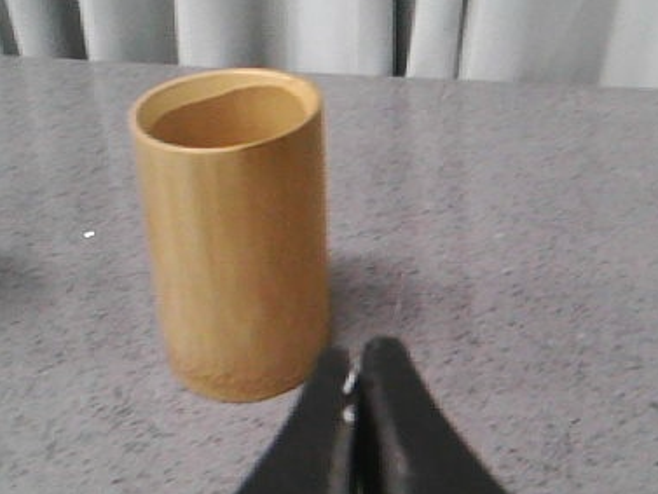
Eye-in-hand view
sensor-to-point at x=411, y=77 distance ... 699 mm.
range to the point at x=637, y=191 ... 538 mm.
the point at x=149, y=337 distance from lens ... 433 mm.
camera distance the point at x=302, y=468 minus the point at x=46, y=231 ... -437 mm.
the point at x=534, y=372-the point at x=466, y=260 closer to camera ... The point at x=534, y=372.
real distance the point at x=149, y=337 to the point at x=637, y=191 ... 312 mm.
